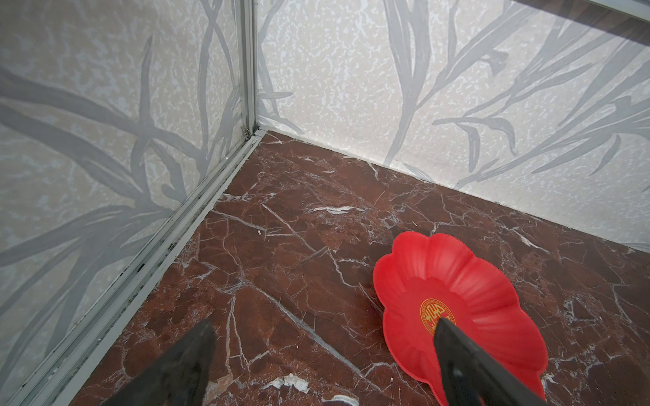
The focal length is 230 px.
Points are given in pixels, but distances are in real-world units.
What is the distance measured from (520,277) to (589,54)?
0.40m

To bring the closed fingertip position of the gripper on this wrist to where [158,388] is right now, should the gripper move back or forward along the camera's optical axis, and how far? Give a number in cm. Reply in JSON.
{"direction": "back", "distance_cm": 3.0}

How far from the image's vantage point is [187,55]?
374mm

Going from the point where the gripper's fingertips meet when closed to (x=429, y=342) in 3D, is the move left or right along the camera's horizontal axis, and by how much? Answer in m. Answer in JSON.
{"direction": "right", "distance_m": 0.159}

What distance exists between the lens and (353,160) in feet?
1.94

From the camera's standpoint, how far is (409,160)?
0.62 m

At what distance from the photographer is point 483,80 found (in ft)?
1.53

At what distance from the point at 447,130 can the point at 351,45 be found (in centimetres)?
28.7

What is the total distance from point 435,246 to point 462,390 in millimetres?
369

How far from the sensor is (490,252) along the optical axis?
0.49m

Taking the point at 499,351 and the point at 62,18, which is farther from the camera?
the point at 499,351

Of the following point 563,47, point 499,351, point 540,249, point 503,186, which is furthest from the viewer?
point 503,186

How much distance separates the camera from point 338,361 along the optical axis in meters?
0.30

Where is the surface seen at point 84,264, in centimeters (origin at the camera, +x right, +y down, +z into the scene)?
(-31.8, 7.7, 30.2)

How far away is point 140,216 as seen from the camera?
37.1cm

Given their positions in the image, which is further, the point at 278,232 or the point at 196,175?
the point at 196,175

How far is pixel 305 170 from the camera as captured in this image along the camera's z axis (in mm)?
531

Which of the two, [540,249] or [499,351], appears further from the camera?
[540,249]

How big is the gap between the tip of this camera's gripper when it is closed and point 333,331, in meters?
0.26

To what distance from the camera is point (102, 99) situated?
0.27 metres

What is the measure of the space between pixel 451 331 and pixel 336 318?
0.28 meters

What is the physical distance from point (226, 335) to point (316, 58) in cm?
51.6

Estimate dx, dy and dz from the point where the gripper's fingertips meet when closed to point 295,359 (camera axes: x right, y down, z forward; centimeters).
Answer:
(-3.6, 14.0, 20.3)

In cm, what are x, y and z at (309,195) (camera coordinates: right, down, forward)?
(-3.0, -1.3, 48.4)

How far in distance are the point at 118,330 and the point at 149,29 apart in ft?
1.19

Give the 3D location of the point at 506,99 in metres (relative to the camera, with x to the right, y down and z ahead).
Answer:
(0.384, -0.201, 0.479)

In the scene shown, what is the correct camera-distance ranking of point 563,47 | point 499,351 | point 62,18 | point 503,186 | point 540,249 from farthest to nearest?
1. point 503,186
2. point 540,249
3. point 563,47
4. point 499,351
5. point 62,18
